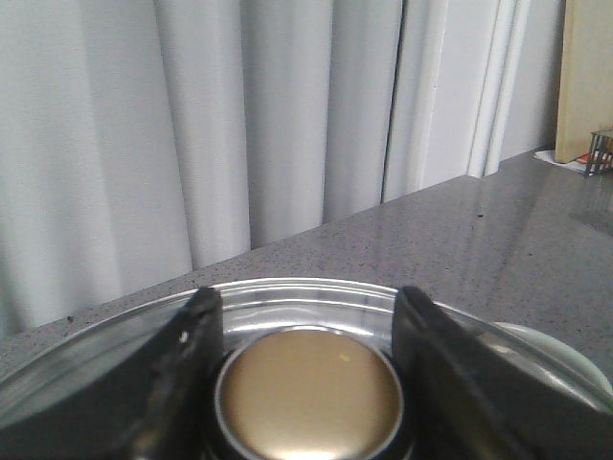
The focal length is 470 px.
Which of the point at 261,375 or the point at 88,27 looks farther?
the point at 88,27

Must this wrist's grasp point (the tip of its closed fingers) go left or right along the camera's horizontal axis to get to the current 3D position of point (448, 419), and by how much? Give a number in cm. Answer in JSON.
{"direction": "right", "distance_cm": 1.8}

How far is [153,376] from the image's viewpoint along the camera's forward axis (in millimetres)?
72

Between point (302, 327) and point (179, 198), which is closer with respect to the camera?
point (302, 327)

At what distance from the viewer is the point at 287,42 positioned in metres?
0.465

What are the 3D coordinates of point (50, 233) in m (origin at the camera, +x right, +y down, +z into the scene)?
(-0.211, 0.018, 0.391)

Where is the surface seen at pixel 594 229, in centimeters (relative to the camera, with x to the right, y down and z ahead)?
(37.1, 2.4, 61.5)

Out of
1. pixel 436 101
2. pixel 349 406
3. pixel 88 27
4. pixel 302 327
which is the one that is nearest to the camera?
pixel 349 406

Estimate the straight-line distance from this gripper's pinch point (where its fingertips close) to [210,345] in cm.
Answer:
3.0

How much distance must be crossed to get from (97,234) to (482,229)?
445 millimetres

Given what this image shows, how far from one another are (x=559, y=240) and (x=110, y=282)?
1.689 feet

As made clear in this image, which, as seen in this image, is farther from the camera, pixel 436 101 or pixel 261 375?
pixel 436 101

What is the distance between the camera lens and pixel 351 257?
524 millimetres

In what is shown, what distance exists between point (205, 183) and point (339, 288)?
0.891ft

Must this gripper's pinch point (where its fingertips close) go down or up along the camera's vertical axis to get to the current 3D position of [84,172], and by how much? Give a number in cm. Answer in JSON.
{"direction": "up", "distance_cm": 6.3}

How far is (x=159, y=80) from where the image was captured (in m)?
0.392

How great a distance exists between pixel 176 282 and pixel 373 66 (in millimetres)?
345

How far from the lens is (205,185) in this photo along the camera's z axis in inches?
18.25

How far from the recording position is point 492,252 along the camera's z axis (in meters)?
0.548

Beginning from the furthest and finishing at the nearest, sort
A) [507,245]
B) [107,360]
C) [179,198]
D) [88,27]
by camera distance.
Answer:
[507,245] → [179,198] → [88,27] → [107,360]

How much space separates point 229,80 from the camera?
1.388ft

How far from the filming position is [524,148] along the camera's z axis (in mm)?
900

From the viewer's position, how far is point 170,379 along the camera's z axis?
0.237ft

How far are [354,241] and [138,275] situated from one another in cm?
24.3

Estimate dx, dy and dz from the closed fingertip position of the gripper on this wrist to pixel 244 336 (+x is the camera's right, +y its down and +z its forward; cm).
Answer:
(-2.7, 2.3, 9.5)

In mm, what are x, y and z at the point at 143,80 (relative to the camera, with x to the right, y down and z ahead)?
(-131, -104, 381)

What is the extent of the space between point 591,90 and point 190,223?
754mm
